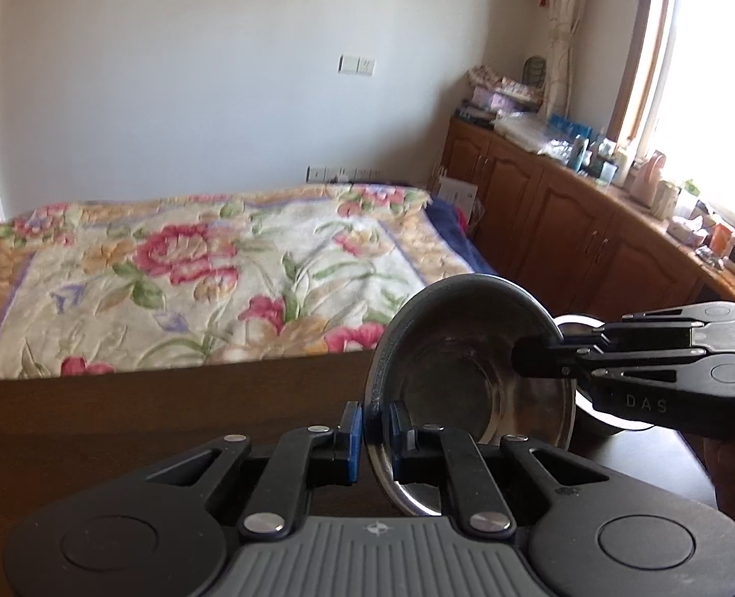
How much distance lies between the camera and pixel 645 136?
133.3 cm

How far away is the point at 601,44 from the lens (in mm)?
1304

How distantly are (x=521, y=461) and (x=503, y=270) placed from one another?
5.770 ft

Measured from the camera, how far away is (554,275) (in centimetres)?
142.3

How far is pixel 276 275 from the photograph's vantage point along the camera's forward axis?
33.35 inches

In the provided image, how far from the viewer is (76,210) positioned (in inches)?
36.18

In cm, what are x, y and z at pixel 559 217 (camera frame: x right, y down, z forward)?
(75.6, -33.3, 136.7)

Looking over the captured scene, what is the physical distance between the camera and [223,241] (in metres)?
0.923

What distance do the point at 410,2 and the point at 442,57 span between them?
1.187 ft

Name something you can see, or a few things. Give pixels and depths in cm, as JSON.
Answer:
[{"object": "bowl", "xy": [471, 362], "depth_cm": 21.5}, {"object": "table", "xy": [119, 418], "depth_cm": 21.1}]

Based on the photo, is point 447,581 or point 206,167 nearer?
point 447,581

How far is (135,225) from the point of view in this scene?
0.922 metres

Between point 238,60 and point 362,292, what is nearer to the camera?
point 362,292

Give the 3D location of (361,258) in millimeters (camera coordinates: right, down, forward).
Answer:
(-15, -99, 950)

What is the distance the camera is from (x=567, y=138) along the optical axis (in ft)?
4.885

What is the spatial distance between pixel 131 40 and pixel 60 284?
1301mm

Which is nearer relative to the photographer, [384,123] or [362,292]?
[362,292]

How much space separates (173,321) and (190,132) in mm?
1319
